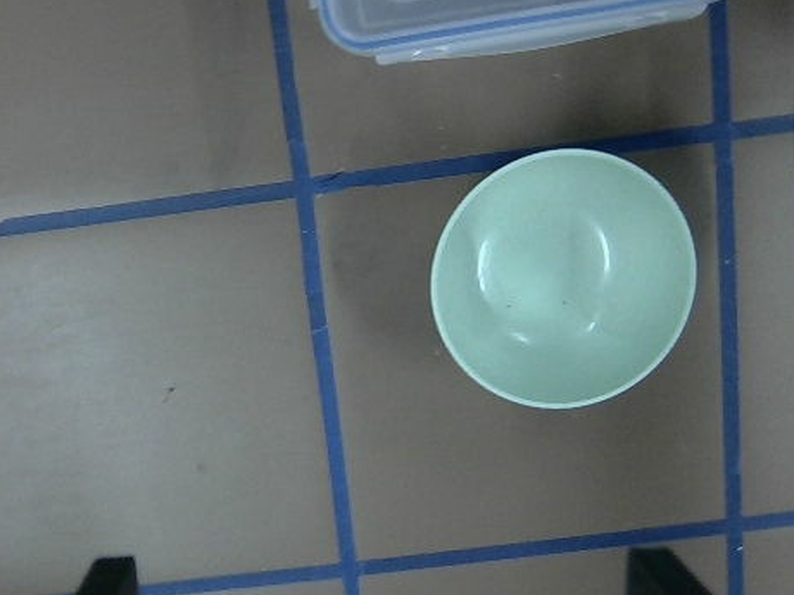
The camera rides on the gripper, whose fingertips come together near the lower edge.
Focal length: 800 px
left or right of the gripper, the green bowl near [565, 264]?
right
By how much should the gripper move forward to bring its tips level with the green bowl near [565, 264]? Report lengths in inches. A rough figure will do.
approx. 12 in
